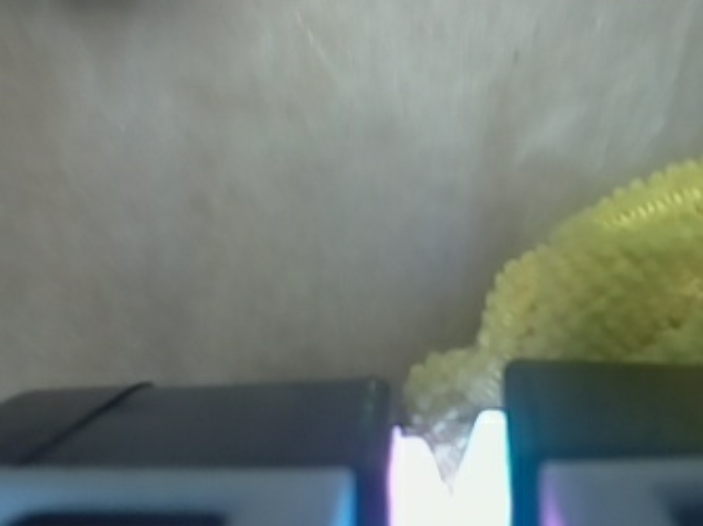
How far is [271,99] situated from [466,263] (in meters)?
0.03

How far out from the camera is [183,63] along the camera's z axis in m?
0.09

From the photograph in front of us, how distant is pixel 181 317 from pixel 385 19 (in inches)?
1.85

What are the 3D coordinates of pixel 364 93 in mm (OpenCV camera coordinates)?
(1, -21, 85)

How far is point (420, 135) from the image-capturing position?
0.280 feet

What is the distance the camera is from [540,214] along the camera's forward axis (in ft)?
0.28

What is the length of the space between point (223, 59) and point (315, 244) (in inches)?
1.03

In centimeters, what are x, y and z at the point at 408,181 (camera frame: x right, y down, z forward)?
(0.7, -1.0, 8.7)

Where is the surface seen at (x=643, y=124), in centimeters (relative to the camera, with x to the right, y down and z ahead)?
(3.6, -1.7, 8.1)

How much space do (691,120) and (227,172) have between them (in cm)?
5.9

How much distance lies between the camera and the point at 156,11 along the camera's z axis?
8.7 cm

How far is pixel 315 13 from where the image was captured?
0.277 ft

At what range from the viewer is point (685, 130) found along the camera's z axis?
8.0cm

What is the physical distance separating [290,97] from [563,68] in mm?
34

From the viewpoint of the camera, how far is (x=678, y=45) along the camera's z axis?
78 millimetres

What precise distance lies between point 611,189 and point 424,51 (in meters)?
0.03

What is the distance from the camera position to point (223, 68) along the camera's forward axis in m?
0.09

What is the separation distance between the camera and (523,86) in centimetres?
8.2
